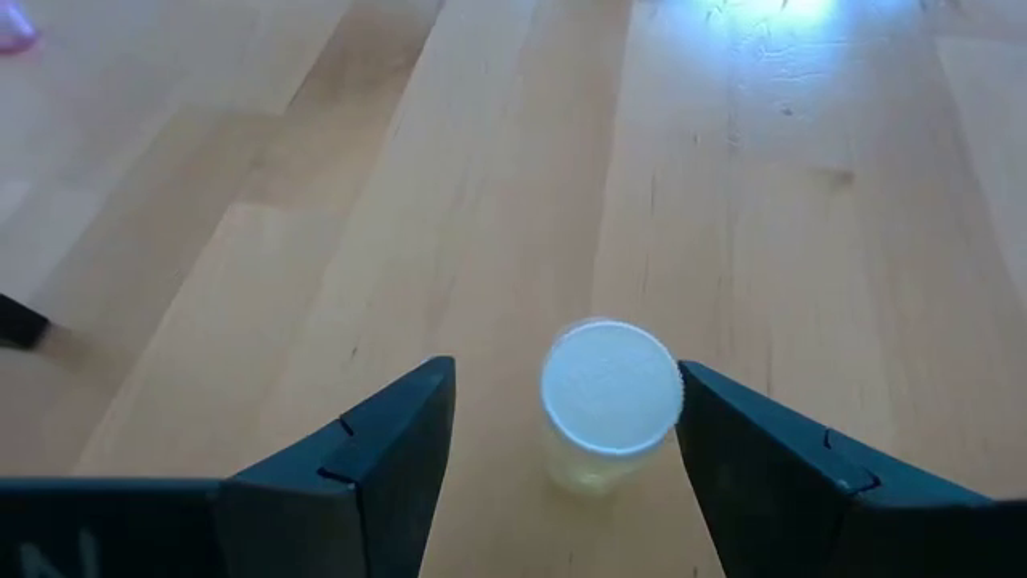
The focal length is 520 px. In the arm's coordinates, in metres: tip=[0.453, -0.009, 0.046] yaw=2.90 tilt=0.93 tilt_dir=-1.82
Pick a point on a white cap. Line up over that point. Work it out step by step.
White cap: at (612, 376)
Going straight down, the gripper lands at: (566, 384)
Gap right in the image: about 0.007 m
Gap up in the image: about -0.003 m
Image right, in the arm's axes = (cos(yaw), sin(yaw)) = (cos(2.90), sin(2.90)) = (-0.971, 0.239)
Image up, in the arm's axes = (-sin(yaw), cos(yaw)) = (-0.239, -0.971)
Move = gap right * image right + gap up * image up = 0.007 * (-0.971, 0.239) + (-0.003) * (-0.239, -0.971) = (-0.006, 0.005) m
New position = tip + move = (0.453, -0.009) + (-0.006, 0.005) = (0.447, -0.004) m
Length of the move = sqrt((-0.006)^2 + 0.005^2) = 0.008 m
Lined up before moving (within 0.02 m)? 0.008 < 0.02, so yes
